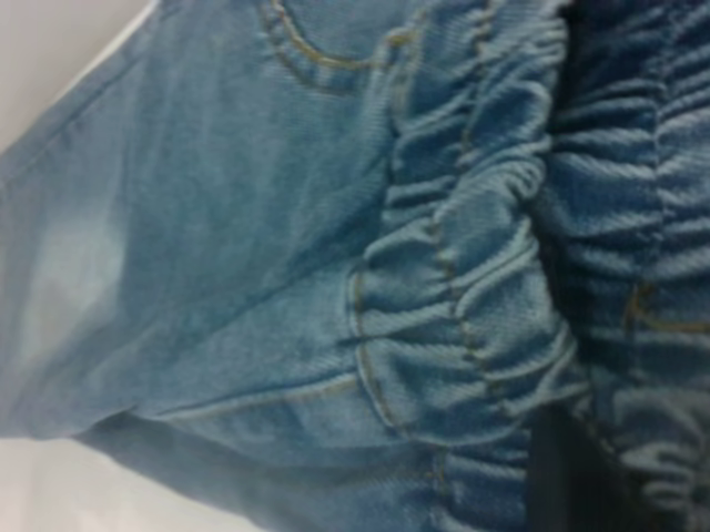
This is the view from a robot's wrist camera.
The depth of the spot at pixel (705, 501) is 9.8 centimeters.
Looking through the camera, the spot at pixel (705, 452) is about 10.2 centimeters away.
The spot at pixel (705, 452) and the spot at pixel (705, 501) are 0.8 centimeters apart.
